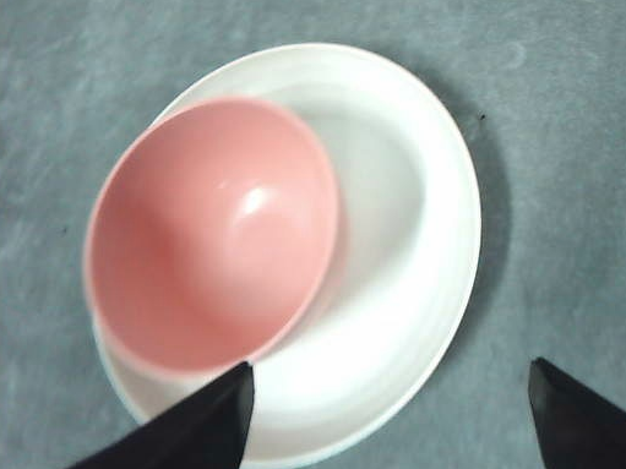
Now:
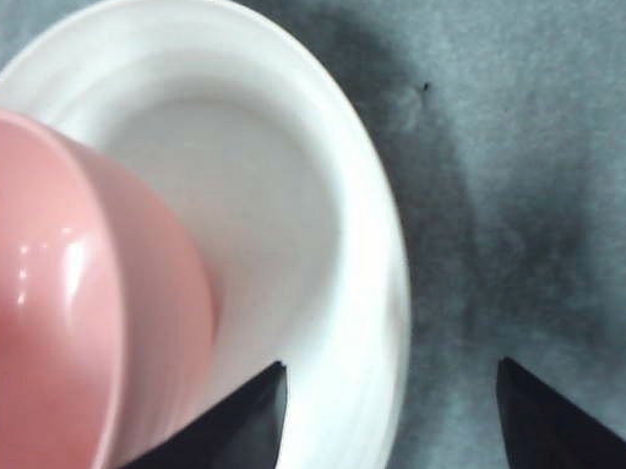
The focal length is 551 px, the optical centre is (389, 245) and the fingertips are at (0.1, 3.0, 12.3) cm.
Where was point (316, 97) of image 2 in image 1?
[418, 113]
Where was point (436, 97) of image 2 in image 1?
[489, 123]
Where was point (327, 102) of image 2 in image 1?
[427, 114]
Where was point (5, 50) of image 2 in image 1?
[167, 71]
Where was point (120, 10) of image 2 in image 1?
[290, 53]
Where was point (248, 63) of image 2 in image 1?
[369, 93]
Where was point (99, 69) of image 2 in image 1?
[262, 87]
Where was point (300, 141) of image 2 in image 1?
[399, 142]
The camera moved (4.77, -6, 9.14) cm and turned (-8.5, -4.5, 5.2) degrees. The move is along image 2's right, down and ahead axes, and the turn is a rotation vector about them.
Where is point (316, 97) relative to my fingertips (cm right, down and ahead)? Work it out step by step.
Same point in image 1: (418, 113)
Lens distortion: small
Without the rotation = (418, 113) rotated by (8.5, 4.5, -5.2) degrees = (448, 17)
Disparity in x = 448 - 316 = 132 px
Pixels from centre = 448 - 389 = 59 px
Depth = (focal length · move right - pixels from centre · move ahead) / disparity = (551 · 4.77 - 59 · 9.14) / 132 = (2628.27 - 539.26) / 132 = 2089.01 / 132 = 15.8 cm
Right of the camera = (x - centre x) · depth / focal length = (316 - 389) · 15.8 / 551 = -2.1 cm
Down from the camera = (y - centre y) · depth / focal length = (97 - 245) · 15.8 / 551 = -4.2 cm
Offset = (right, down, depth) - fingertips = (-2.1, -4.2, 15.8) - (0.1, 3.0, 12.3) = (-2.2, -7.2, 3.5) cm
If I closed now, would that point be between the fingertips? no
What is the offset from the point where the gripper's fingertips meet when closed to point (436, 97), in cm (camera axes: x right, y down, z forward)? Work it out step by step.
Same point in image 1: (489, 123)
Lens distortion: small
Without the rotation = (489, 123) rotated by (8.5, 4.5, -5.2) degrees = (524, 19)
Disparity in x = 524 - 436 = 88 px
Pixels from centre = 524 - 389 = 135 px
Depth = (focal length · move right - pixels from centre · move ahead) / disparity = (551 · 4.77 - 135 · 9.14) / 88 = (2628.27 - 1233.9) / 88 = 1394.37 / 88 = 15.8 cm
Right of the camera = (x - centre x) · depth / focal length = (436 - 389) · 15.8 / 551 = 1.3 cm
Down from the camera = (y - centre y) · depth / focal length = (97 - 245) · 15.8 / 551 = -4.2 cm
Offset = (right, down, depth) - fingertips = (1.3, -4.2, 15.8) - (0.1, 3.0, 12.3) = (1.2, -7.2, 3.5) cm
If I closed now, would that point be between the fingertips? no
